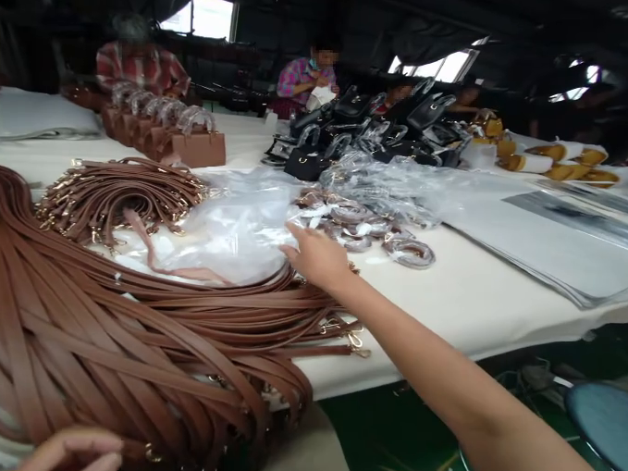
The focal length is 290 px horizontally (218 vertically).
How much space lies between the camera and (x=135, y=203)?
571 millimetres

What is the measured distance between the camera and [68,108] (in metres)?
0.993

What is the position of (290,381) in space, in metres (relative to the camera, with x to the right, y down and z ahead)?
(-0.033, 0.235, 0.388)

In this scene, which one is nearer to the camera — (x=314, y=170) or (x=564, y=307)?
(x=564, y=307)

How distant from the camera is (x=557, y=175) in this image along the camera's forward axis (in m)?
1.965

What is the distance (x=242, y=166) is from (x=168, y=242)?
510 mm

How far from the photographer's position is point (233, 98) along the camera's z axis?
2.608 metres

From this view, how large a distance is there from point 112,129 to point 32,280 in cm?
86.5

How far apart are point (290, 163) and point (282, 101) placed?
123.4 centimetres

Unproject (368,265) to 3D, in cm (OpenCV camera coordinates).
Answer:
(11.0, 8.0, 64.9)

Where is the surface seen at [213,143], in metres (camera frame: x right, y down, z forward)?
(-0.314, -0.378, 0.827)

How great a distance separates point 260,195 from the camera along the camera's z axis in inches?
24.76

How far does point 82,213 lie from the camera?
0.468m

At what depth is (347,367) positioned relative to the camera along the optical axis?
457 millimetres

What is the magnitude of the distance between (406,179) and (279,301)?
1.901ft

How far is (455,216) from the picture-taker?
3.126 feet

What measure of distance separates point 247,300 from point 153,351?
0.438ft

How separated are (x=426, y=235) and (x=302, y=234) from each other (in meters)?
0.485

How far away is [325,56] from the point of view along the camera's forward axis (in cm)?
145.6
